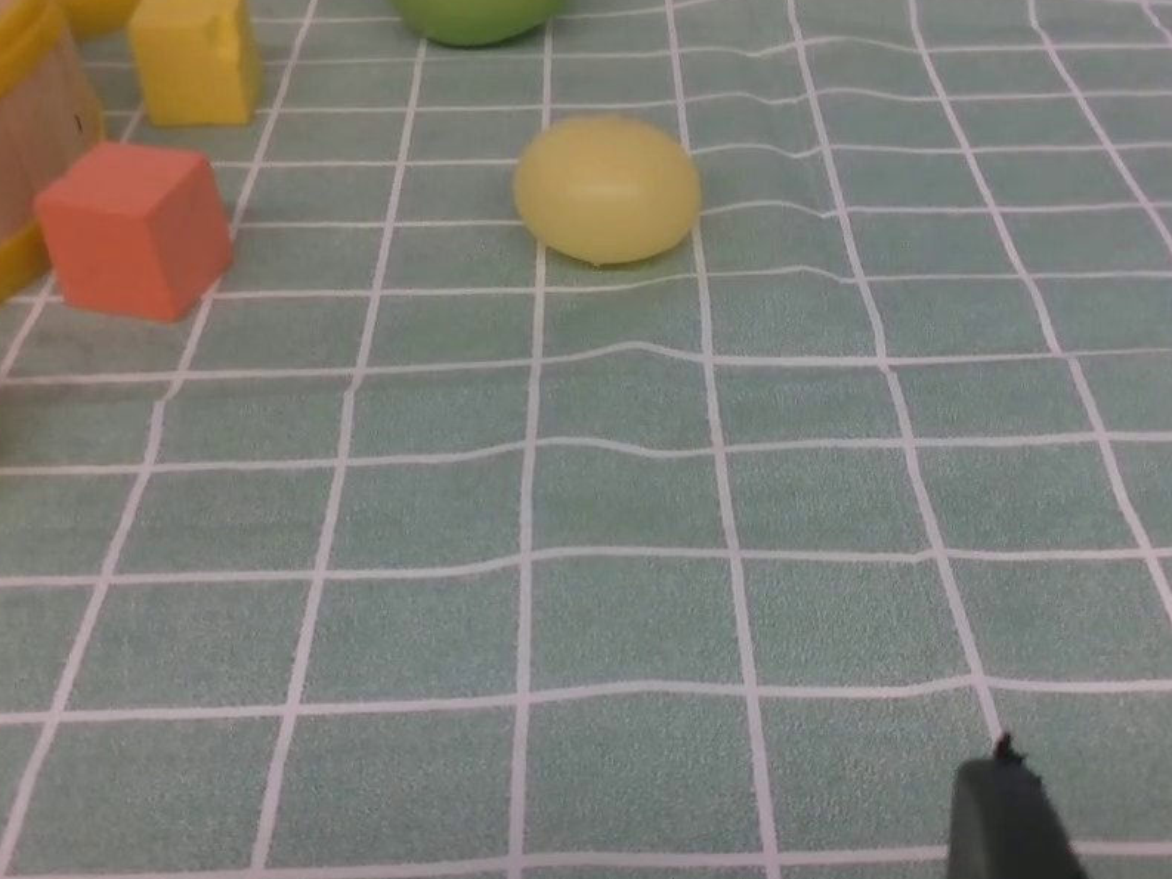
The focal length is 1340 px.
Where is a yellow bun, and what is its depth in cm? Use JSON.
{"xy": [609, 198], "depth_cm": 40.1}
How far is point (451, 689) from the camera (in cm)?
27.7
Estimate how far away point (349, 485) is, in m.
0.330
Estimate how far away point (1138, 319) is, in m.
0.383
